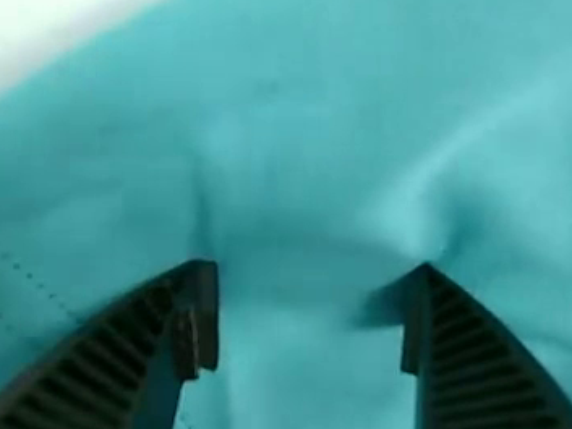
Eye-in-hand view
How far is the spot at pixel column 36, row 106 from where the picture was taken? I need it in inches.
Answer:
About 3.8in.
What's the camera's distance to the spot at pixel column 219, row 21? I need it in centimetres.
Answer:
Estimated at 9.5cm.
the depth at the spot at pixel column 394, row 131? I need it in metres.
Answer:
The spot at pixel column 394, row 131 sits about 0.107m away.
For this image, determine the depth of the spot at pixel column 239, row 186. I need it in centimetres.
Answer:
Approximately 10.8cm.
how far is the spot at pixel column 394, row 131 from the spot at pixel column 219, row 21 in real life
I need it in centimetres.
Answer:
My estimate is 3.0cm.
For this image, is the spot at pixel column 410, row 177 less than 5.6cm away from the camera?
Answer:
no
